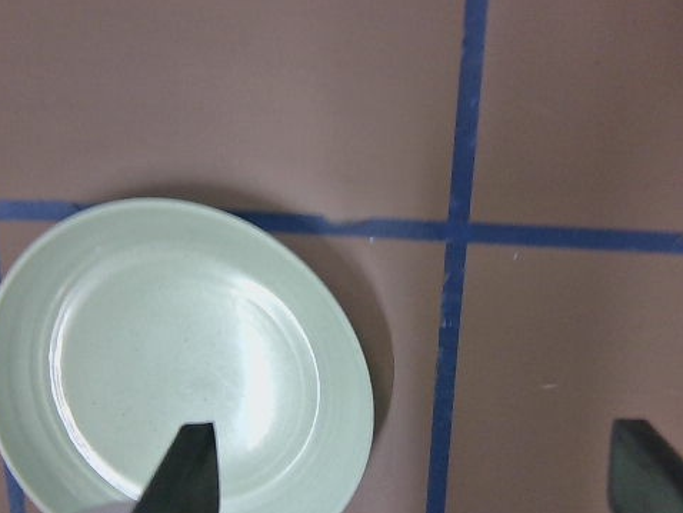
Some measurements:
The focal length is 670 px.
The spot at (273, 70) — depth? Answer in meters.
0.30 m

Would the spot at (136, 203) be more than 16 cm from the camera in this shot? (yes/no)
Yes

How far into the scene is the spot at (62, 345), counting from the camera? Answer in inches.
14 in

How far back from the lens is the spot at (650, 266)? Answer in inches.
11 in

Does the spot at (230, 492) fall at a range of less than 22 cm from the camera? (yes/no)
No

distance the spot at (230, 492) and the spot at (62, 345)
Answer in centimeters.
12 cm

